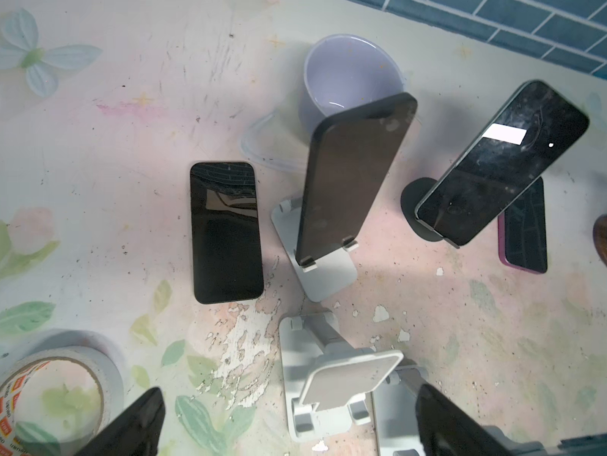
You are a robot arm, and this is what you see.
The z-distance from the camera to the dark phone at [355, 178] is 7.3 inches.
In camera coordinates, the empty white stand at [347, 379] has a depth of 6.8 inches.
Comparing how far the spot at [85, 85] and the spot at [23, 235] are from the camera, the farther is the spot at [85, 85].
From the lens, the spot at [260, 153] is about 12.7 inches away.
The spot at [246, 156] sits 12.5 inches from the camera.
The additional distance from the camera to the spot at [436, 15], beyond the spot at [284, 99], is 5.7 inches.
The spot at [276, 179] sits 12.5 inches from the camera.
